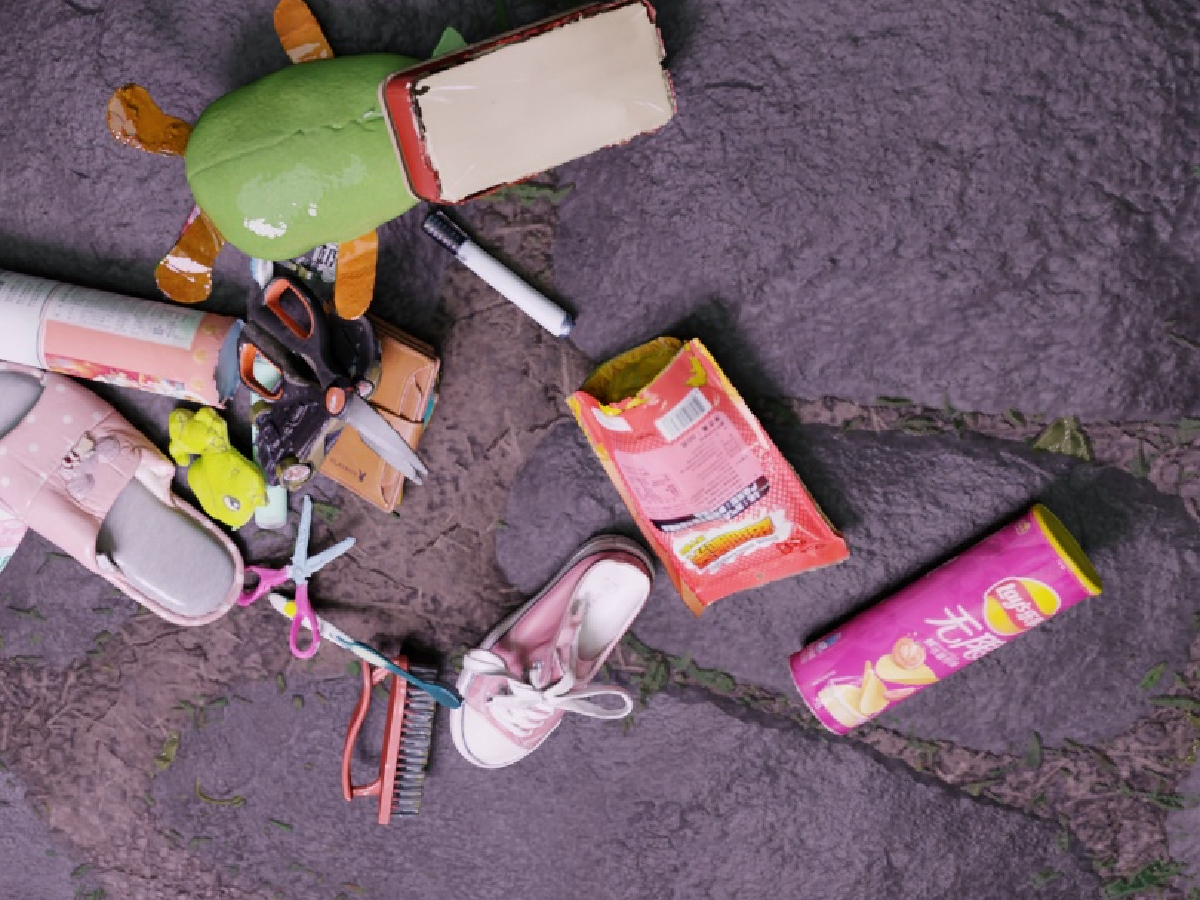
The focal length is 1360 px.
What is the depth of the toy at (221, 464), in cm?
106.0
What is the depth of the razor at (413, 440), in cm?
102.5
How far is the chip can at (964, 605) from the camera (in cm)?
97.2
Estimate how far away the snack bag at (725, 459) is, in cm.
97.4
